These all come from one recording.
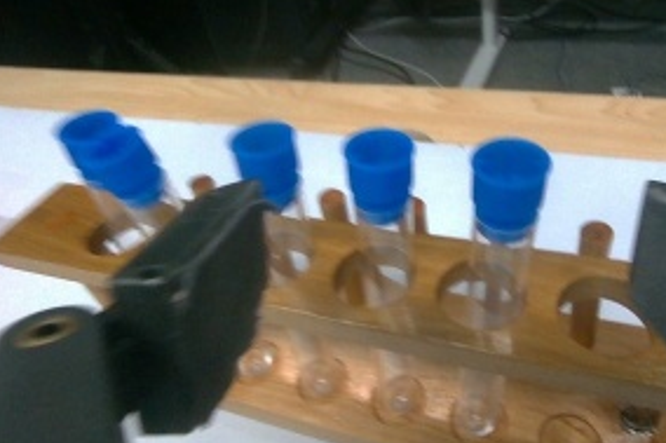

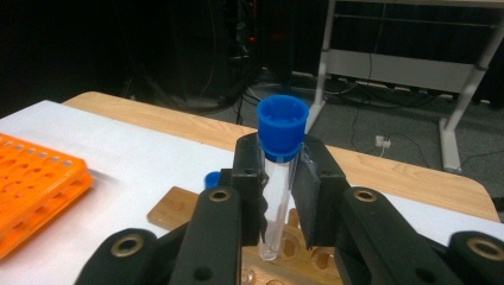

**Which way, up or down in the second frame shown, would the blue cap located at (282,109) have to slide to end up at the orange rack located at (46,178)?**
down

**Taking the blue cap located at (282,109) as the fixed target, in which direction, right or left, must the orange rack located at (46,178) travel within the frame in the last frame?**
right

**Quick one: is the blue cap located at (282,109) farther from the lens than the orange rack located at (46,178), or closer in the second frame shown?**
closer

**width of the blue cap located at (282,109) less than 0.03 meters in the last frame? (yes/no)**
yes

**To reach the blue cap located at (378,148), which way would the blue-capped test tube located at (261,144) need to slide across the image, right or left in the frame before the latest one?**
right

